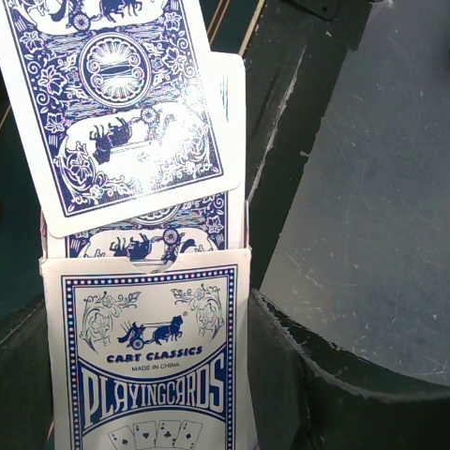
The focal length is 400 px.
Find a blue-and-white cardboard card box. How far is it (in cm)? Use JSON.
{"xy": [148, 374], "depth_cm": 12.4}
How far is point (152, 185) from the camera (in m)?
0.123
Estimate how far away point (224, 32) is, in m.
0.444
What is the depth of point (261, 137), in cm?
44.6
